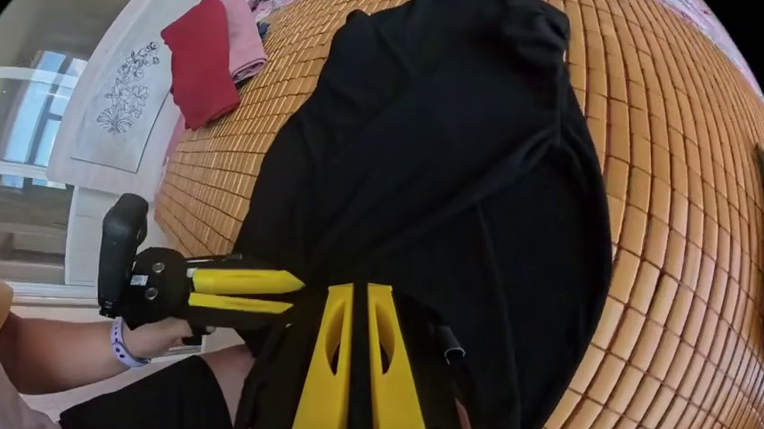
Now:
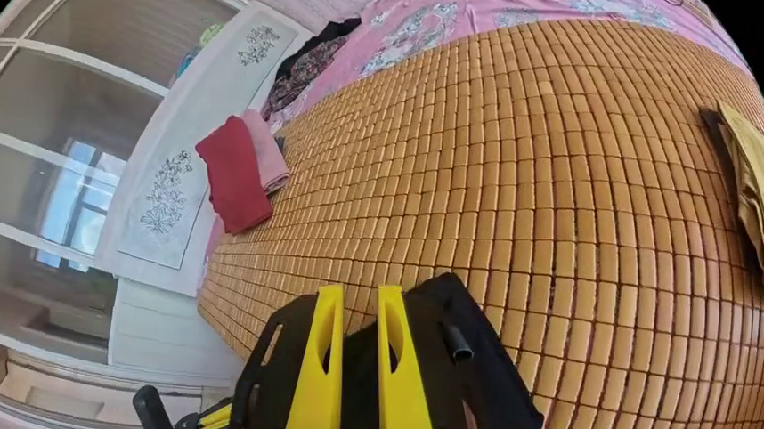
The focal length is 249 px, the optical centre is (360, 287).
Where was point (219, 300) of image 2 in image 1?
[174, 205]
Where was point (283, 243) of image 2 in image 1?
[246, 138]
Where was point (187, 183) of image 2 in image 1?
[151, 77]
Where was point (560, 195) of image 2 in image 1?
[614, 142]
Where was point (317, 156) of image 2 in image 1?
[303, 40]
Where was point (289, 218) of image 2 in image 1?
[257, 109]
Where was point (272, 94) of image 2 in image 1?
out of view
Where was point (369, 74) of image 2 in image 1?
out of view
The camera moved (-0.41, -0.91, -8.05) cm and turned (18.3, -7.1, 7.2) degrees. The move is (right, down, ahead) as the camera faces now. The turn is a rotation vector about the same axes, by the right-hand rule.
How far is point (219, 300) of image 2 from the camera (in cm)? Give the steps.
Same point in image 1: (174, 205)
Lens distortion: too large to triangulate
Depth ~ 75.1 cm
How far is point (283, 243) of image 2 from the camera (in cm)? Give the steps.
Same point in image 1: (246, 138)
Lens distortion: too large to triangulate
Depth ~ 53.7 cm
